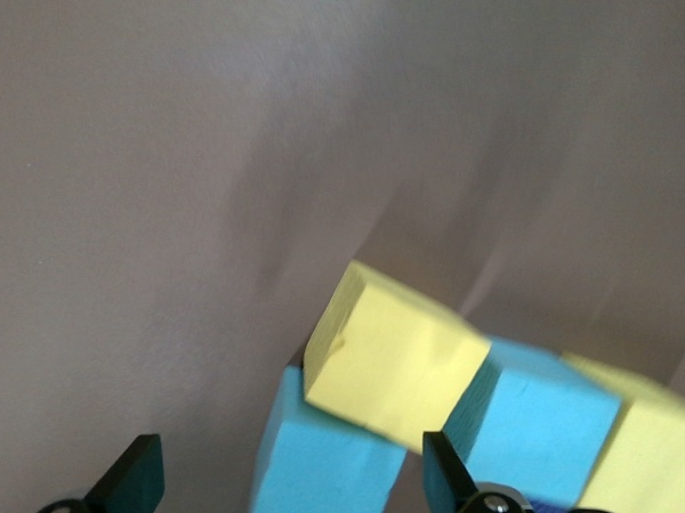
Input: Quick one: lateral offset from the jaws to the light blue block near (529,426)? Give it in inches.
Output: Right 4.2 in.
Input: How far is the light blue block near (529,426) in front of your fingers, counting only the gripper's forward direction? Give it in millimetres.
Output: 37 mm.
